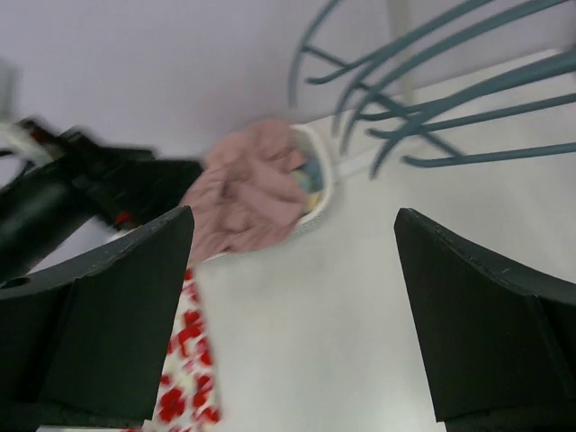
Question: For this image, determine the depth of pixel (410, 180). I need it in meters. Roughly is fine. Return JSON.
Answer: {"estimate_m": 0.73}

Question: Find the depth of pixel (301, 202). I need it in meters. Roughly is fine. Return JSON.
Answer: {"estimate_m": 0.68}

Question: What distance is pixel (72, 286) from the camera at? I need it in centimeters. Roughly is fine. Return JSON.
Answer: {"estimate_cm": 7}

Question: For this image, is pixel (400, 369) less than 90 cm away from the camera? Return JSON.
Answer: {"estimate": true}

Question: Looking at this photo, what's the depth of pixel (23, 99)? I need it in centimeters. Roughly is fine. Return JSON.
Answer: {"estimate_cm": 69}

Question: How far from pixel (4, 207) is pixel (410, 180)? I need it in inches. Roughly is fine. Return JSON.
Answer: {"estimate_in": 26}

